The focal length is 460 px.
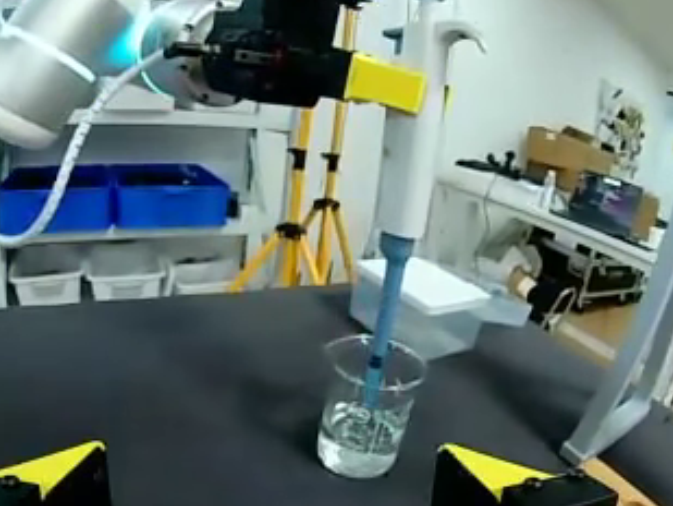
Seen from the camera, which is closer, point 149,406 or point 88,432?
point 88,432

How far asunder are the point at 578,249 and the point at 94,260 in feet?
10.020

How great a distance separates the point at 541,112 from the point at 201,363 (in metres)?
3.564

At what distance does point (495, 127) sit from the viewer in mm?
3038

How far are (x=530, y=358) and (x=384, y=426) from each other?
299 mm

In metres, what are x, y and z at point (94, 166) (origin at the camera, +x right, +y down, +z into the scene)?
(-1.062, -0.404, 1.826)

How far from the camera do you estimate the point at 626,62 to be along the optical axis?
3.798m

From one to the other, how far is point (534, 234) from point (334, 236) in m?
1.689

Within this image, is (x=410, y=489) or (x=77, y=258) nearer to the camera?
(x=410, y=489)

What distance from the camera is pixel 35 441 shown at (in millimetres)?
252

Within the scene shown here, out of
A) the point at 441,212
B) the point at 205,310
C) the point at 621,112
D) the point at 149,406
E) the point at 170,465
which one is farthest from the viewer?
the point at 621,112

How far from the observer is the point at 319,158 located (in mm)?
2378

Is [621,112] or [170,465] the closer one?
[170,465]

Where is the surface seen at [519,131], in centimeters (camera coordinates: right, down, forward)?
(138.0, -90.9, 317.4)

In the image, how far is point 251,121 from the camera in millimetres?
1657

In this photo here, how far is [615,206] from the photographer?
1891 mm

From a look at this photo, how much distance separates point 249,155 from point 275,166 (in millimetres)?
152

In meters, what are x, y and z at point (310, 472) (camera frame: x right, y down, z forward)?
(-0.015, 0.148, 0.288)

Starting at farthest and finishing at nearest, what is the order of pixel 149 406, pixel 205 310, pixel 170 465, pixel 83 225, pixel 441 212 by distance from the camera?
pixel 441 212, pixel 83 225, pixel 205 310, pixel 149 406, pixel 170 465

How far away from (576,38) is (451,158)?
187.9 cm

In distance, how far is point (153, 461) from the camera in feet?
0.882

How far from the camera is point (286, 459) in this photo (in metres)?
0.297

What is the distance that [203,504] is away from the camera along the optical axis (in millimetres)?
242
